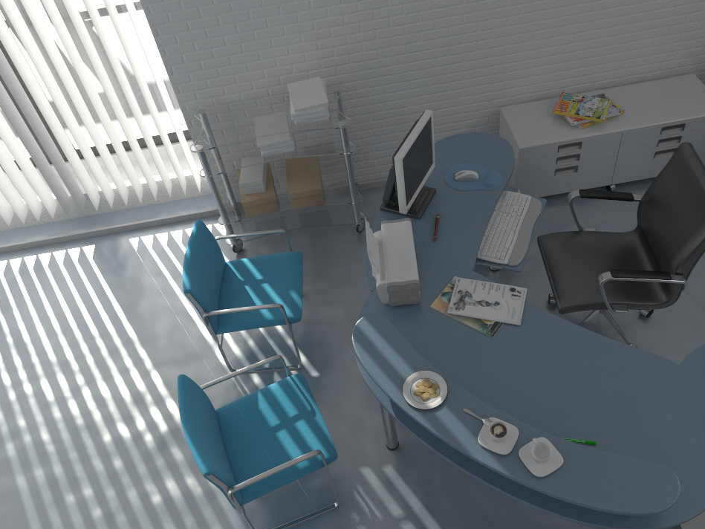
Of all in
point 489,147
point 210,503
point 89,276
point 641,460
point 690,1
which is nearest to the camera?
point 641,460

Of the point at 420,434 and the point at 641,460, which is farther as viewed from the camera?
the point at 420,434

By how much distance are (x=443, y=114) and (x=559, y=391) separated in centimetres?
224

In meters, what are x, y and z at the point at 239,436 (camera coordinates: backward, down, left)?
(-2.90, 0.76, 0.50)

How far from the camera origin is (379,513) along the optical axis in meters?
2.99

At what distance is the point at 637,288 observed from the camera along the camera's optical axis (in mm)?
3153

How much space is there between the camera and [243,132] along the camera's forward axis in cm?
365

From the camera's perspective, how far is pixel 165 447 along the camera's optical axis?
3352 millimetres

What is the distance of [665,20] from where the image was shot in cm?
387

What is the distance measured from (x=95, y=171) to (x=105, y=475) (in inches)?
77.1

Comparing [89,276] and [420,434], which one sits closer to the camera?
[420,434]

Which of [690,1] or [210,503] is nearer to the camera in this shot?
[210,503]

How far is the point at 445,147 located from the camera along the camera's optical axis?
3488 mm

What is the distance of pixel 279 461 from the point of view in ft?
9.13

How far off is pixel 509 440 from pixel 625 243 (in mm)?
1628

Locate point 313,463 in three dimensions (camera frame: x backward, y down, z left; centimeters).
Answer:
(-276, 83, 16)

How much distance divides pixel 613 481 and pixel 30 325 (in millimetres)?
3430

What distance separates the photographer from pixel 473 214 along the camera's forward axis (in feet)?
10.3

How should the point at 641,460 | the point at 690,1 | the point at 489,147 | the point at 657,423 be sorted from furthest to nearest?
1. the point at 690,1
2. the point at 489,147
3. the point at 657,423
4. the point at 641,460

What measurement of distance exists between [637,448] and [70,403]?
286 cm

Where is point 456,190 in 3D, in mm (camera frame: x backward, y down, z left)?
(-3252, -365, -514)

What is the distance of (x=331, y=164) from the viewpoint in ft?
13.9

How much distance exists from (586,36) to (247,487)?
10.3ft
